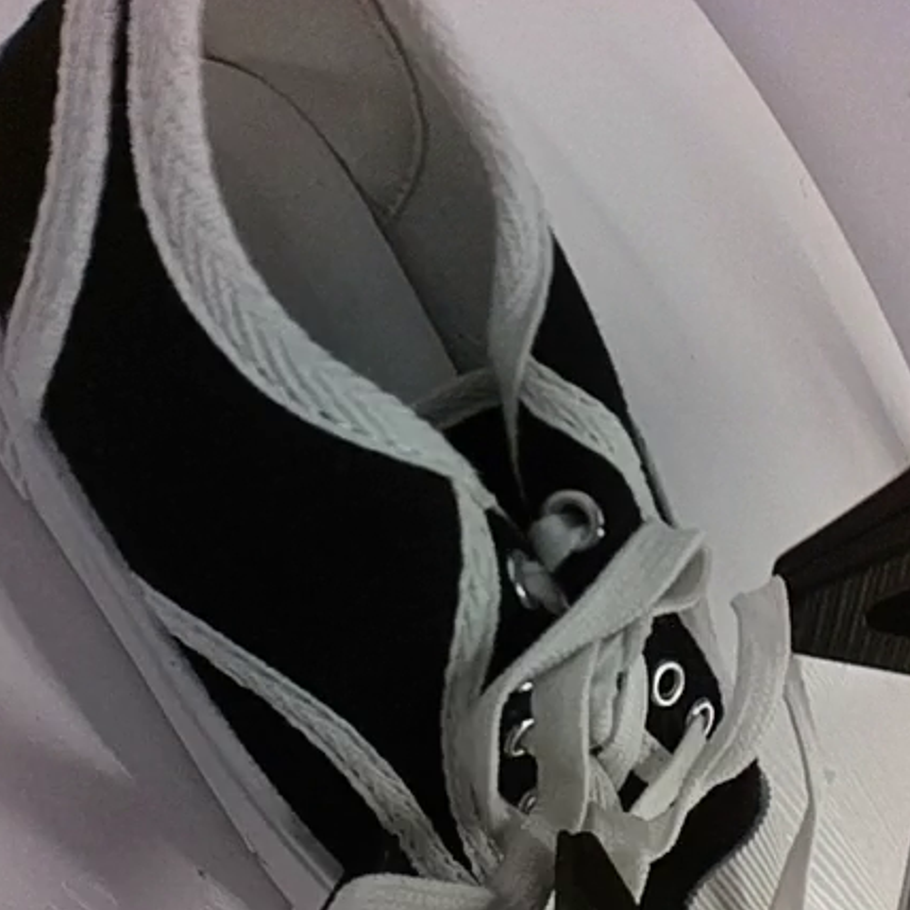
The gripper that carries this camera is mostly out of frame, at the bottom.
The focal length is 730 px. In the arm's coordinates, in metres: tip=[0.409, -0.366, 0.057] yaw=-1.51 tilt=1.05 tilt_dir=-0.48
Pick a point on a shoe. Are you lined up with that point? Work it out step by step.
Shoe: pixel (271, 334)
Spot straight below the gripper: (481, 868)
Error right in the image ~ -0.047 m
Error up in the image ~ 0.057 m
Image right, in the arm's axes = (cos(yaw), sin(yaw)) = (cos(-1.51), sin(-1.51)) = (0.061, -0.998)
Image up, in the arm's axes = (-sin(yaw), cos(yaw)) = (0.998, 0.061)
Move = error right * image right + error up * image up = -0.047 * (0.061, -0.998) + 0.057 * (0.998, 0.061) = (0.054, 0.050) m
Target = tip + move = (0.409, -0.366) + (0.054, 0.050) = (0.463, -0.316) m
Length of the move = sqrt(0.054**2 + 0.050**2) = 0.074 m
Lined up (within 0.02 m)? 0.074 >= 0.02, so no
